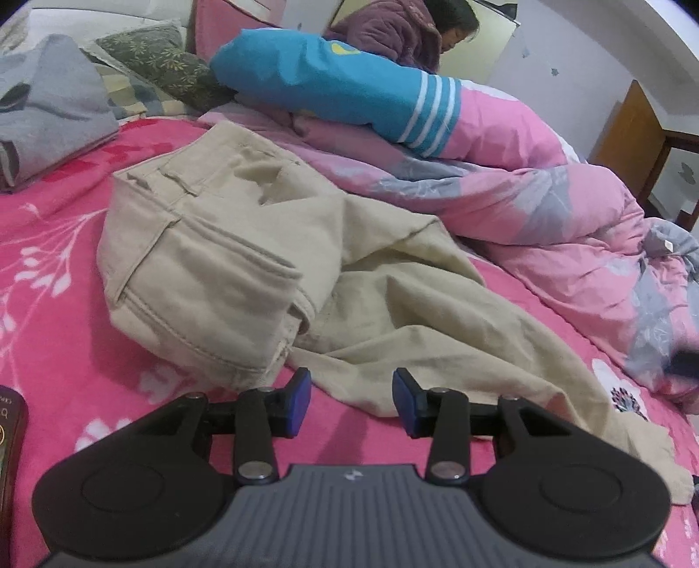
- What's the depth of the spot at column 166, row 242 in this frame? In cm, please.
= 12.4
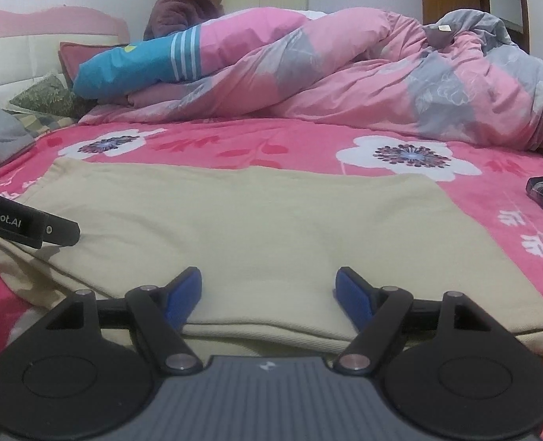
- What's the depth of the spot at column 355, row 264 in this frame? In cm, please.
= 16.1
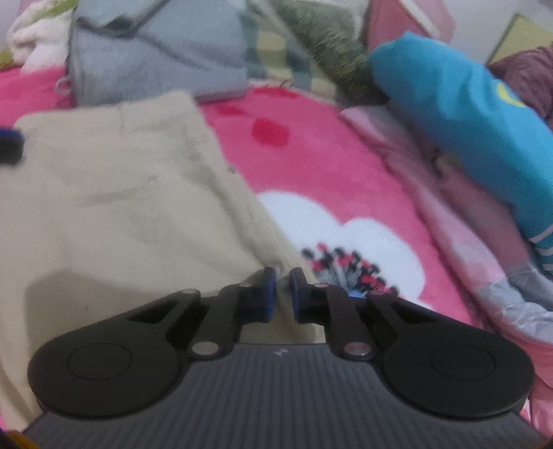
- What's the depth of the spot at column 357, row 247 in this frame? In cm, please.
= 24.4
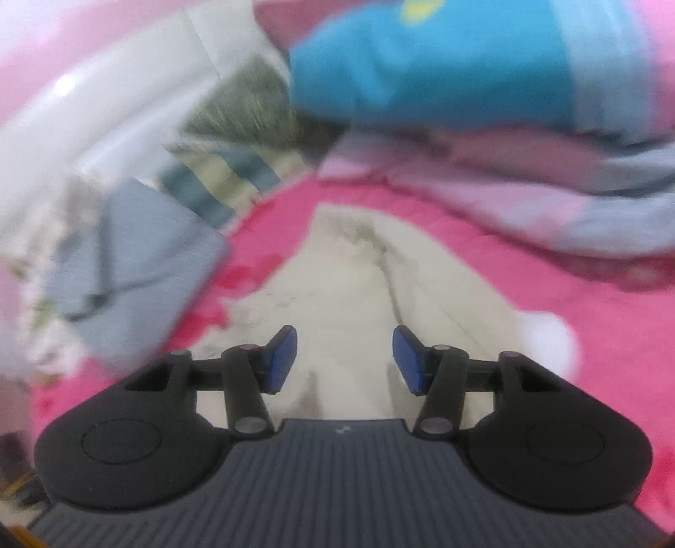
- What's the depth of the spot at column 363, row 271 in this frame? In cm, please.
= 30.4
